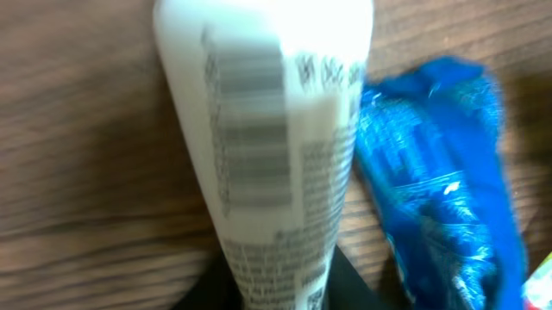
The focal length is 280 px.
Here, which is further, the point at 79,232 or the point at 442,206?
the point at 79,232

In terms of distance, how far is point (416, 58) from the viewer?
103 millimetres

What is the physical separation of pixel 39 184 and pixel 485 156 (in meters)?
0.14

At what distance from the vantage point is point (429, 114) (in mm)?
80

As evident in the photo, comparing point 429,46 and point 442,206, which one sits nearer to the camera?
point 442,206

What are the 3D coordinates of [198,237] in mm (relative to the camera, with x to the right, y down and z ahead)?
(-30, 31, 105)

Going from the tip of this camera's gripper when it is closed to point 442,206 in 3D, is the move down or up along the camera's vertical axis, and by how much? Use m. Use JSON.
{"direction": "up", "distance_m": 0.020}

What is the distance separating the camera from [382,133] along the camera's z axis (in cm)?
8.0

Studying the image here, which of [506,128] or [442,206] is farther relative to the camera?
[506,128]

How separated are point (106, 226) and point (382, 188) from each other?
9.7 cm

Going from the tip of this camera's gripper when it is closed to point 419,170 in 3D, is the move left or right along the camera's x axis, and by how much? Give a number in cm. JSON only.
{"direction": "right", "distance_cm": 4.1}

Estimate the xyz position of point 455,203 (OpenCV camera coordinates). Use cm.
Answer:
(4.8, 1.3, 7.5)

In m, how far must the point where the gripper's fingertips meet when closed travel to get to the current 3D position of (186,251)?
0.04

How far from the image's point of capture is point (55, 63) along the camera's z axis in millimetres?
91

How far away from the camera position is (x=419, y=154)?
0.257 feet

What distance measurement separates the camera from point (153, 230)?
0.10 metres

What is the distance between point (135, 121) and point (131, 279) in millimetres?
60

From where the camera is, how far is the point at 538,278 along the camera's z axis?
0.374ft

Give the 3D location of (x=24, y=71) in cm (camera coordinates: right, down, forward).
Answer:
(-8.2, -2.8, 9.0)

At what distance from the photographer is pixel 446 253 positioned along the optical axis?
0.08 meters

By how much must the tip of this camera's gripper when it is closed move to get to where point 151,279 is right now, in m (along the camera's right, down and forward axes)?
(-0.047, 0.014, 0.011)

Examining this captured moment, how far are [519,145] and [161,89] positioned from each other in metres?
0.14

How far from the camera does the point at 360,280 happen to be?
2.68 inches

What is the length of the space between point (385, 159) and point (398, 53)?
0.152 feet

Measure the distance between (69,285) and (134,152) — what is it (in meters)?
0.06
